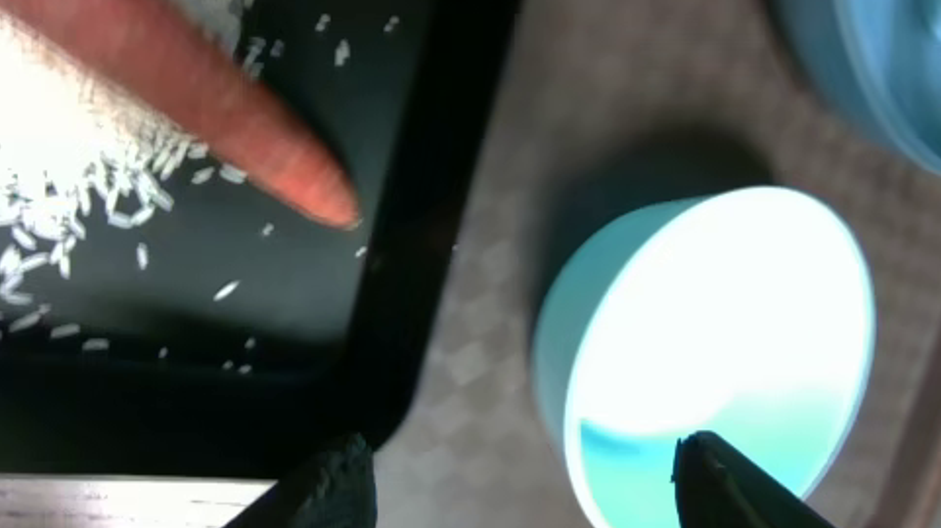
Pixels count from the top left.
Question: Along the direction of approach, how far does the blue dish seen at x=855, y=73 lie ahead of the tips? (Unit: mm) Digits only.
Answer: 127

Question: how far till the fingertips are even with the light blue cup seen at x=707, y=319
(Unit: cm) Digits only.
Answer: 13.6

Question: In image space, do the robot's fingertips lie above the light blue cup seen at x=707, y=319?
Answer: no

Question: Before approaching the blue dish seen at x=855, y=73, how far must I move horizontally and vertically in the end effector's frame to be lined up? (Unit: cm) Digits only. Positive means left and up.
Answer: [-10.4, 3.3]

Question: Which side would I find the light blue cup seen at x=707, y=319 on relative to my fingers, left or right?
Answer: right

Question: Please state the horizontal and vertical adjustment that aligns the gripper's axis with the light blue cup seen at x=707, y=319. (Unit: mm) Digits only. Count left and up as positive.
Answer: [-73, -62]

